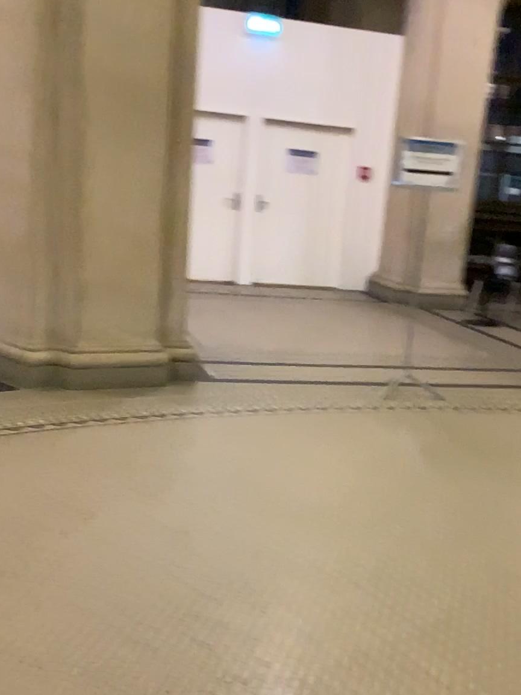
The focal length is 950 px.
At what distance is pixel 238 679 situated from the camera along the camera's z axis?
2788mm

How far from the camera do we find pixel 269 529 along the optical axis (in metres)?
3.98

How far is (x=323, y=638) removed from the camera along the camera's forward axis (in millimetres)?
3073

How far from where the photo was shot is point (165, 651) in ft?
9.57

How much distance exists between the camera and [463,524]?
424 cm

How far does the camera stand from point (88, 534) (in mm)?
3793

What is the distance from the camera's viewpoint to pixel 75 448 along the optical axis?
4790mm

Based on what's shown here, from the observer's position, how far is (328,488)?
15.0 feet

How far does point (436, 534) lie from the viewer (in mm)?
4104
